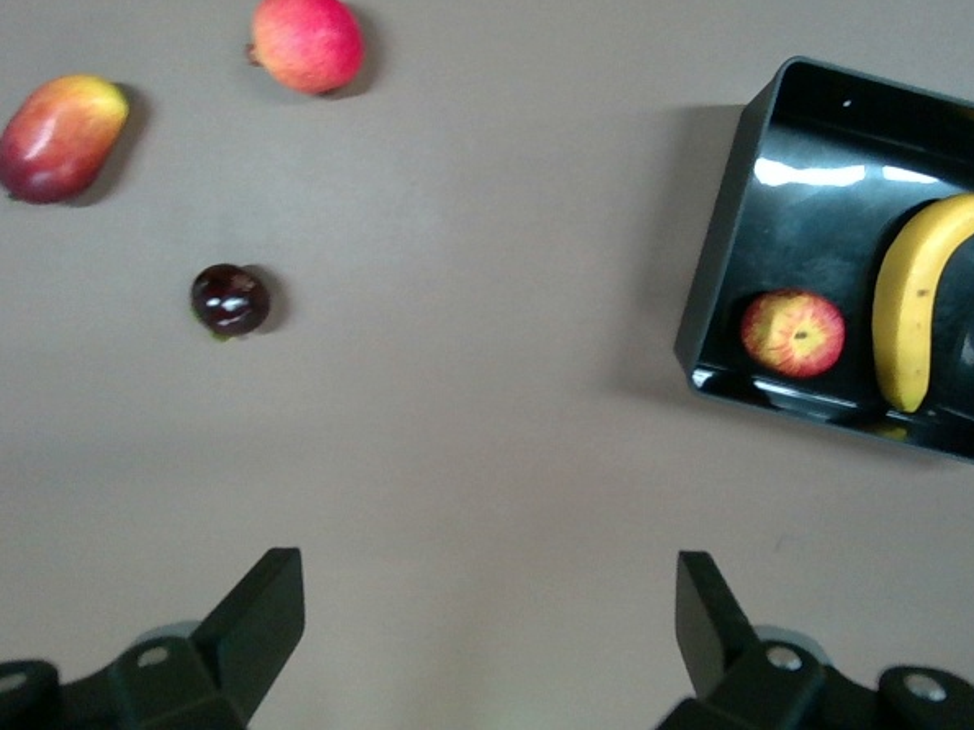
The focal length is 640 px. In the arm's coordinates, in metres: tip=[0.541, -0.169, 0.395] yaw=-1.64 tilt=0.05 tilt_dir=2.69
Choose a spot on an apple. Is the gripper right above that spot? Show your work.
Apple: pixel (791, 324)
Spot straight below the gripper: (526, 354)
Error right in the image ≈ 0.205 m
Error up in the image ≈ 0.029 m
Image right, in the arm's axes = (cos(yaw), sin(yaw)) = (cos(-1.64), sin(-1.64)) = (-0.069, -0.998)
Image up, in the arm's axes = (-sin(yaw), cos(yaw)) = (0.998, -0.069)
Move = error right × image right + error up × image up = 0.205 × (-0.069, -0.998) + 0.029 × (0.998, -0.069) = (0.015, -0.207) m
New position = tip + move = (0.541, -0.169) + (0.015, -0.207) = (0.556, -0.376) m
Distance to move = √(0.015² + (-0.207)²) = 0.208 m
Lined up (within 0.02 m)? 0.208 ≥ 0.02, so no
